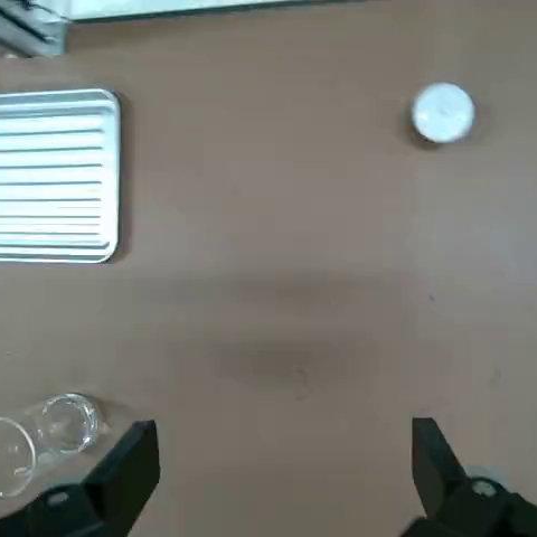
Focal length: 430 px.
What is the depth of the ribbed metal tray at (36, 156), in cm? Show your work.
Actual size ≈ 19.7 cm
Edges: (36, 93), (36, 261)
Size in the image = 261 − 93 = 168 px
Depth = focal length × actual size / size in the image = 430 × 19.7 / 168 = 50.4 cm
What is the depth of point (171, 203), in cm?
48.4
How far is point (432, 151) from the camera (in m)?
0.429
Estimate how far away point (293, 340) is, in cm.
46.1
